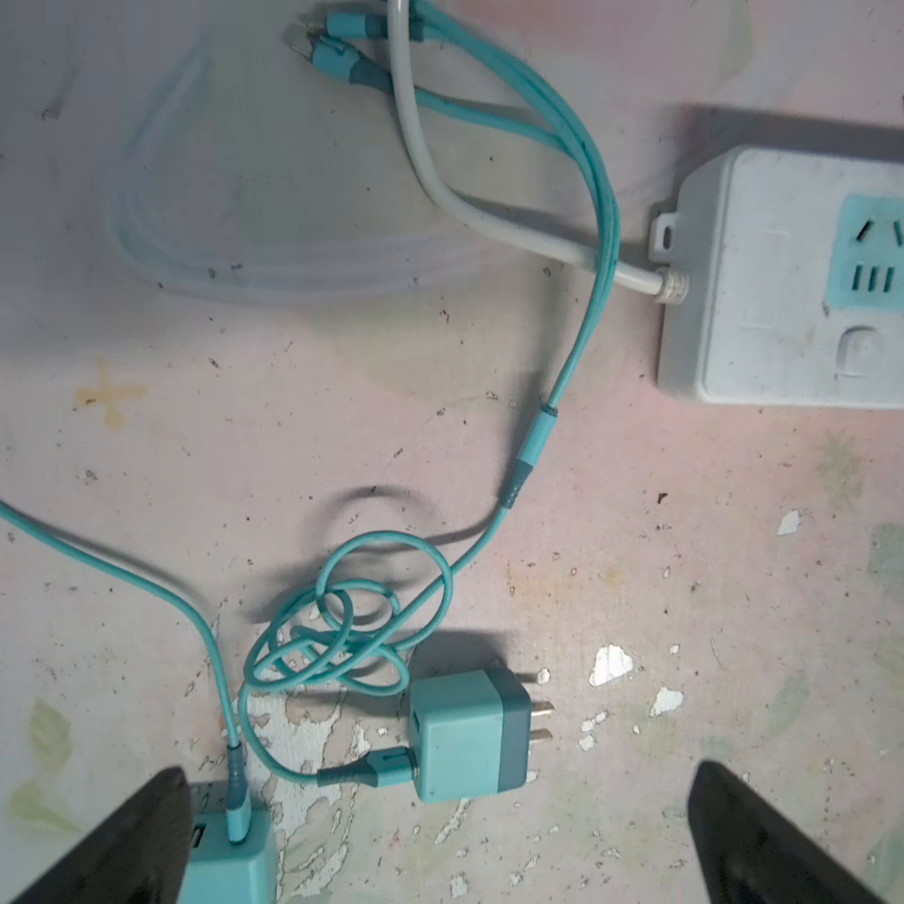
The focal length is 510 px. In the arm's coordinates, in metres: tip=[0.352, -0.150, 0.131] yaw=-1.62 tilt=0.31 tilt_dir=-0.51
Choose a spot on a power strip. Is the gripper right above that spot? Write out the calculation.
Power strip: at (890, 284)
Spot straight below the gripper: (399, 560)
Offset right in the picture ≈ 0.169 m
Offset up in the picture ≈ 0.098 m
Picture right, in the arm's axes = (cos(yaw), sin(yaw)) = (cos(-1.62), sin(-1.62)) = (-0.049, -0.999)
Picture up, in the arm's axes = (-sin(yaw), cos(yaw)) = (0.999, -0.049)
Move = offset right × picture right + offset up × picture up = 0.169 × (-0.049, -0.999) + 0.098 × (0.999, -0.049) = (0.090, -0.174) m
New position = tip + move = (0.352, -0.150) + (0.090, -0.174) = (0.442, -0.324) m
Length of the move = √(0.090² + (-0.174)²) = 0.196 m
Lined up (within 0.02 m)? 0.196 ≥ 0.02, so no
